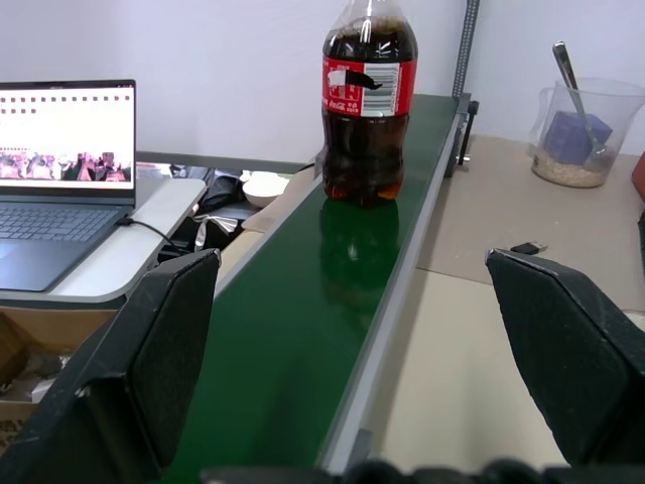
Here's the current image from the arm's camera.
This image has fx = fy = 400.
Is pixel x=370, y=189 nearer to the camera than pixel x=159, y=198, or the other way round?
Pixel x=370, y=189.

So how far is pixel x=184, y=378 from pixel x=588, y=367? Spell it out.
Seven centimetres.

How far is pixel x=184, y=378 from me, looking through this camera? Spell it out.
Eight centimetres.

